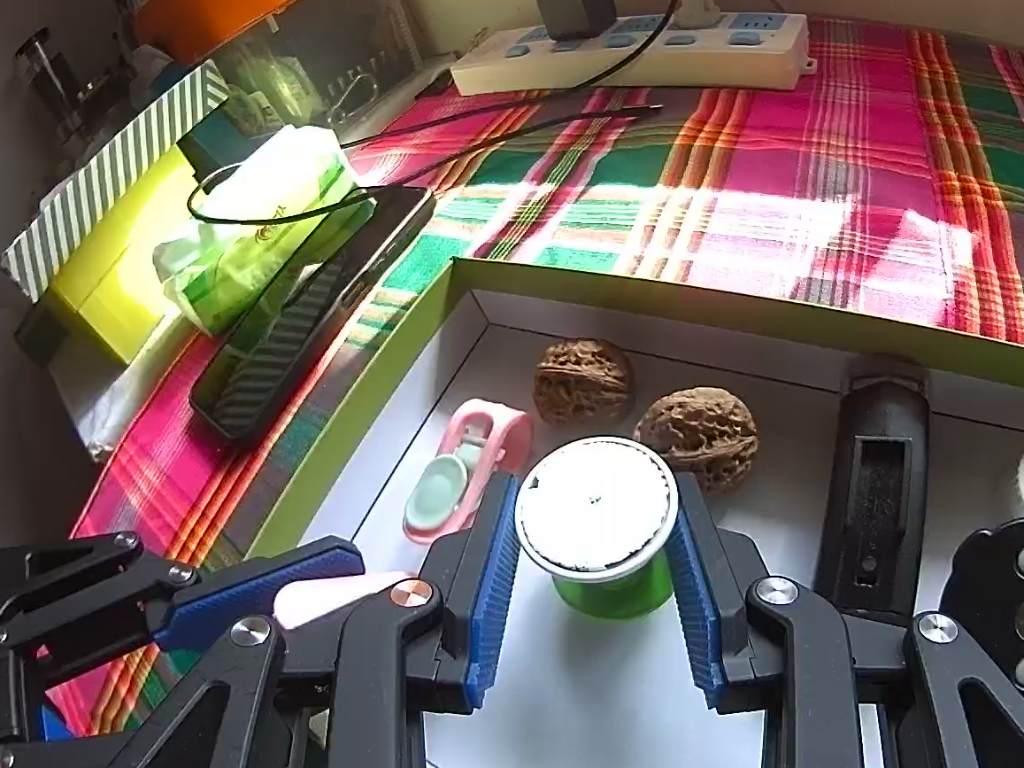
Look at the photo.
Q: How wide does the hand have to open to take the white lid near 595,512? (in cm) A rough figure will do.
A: To fit around the white lid near 595,512, the fingers should spread 3 cm.
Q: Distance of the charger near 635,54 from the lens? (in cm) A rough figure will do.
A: From the viewpoint of this photo, the charger near 635,54 is 29 cm away.
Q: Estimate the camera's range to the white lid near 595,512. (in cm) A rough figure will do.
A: The white lid near 595,512 is at a depth of 10 cm.
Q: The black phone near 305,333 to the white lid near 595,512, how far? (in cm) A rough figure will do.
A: As the crow flies, the black phone near 305,333 to the white lid near 595,512 is 18 cm.
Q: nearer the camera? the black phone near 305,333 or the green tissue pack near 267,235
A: Measured from the camera, the closer of the black phone near 305,333 and the green tissue pack near 267,235 is the black phone.
